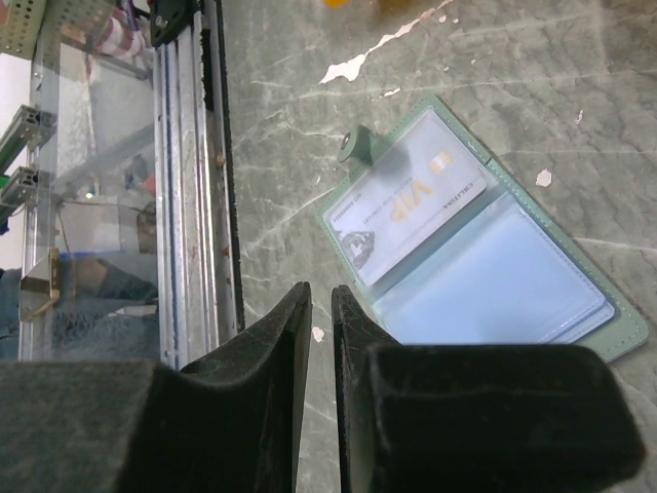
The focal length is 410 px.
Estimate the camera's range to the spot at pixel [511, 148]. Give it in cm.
about 19.7 centimetres
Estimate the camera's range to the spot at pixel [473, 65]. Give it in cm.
about 21.3 centimetres
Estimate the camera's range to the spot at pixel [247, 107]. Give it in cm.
about 33.5 centimetres
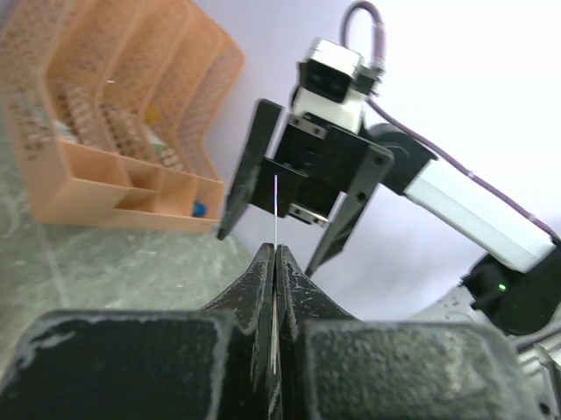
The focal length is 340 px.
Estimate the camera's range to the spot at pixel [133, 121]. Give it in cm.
about 61.1 centimetres
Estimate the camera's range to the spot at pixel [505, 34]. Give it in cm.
about 58.7 centimetres
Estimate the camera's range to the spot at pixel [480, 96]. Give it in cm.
about 62.0 centimetres
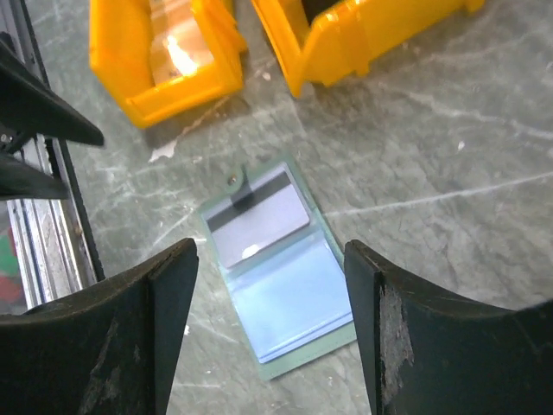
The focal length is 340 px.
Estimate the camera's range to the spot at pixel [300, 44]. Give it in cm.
about 26.8 centimetres
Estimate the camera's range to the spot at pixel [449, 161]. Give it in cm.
about 24.2 centimetres
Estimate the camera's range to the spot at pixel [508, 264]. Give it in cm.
about 21.8 centimetres
